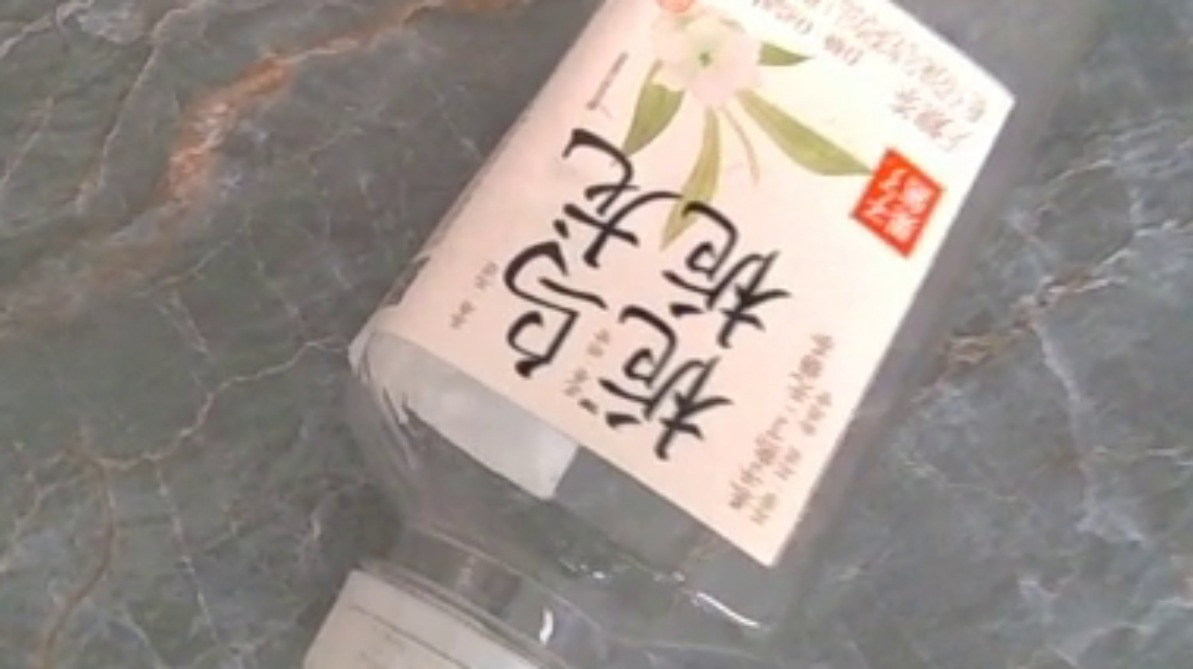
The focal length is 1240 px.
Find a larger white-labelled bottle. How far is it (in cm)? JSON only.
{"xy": [657, 337], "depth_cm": 16.1}
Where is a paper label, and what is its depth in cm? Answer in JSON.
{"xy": [685, 259], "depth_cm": 16.4}
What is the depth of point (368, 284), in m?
0.20
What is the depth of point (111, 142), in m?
0.20
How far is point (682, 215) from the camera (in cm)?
16.5
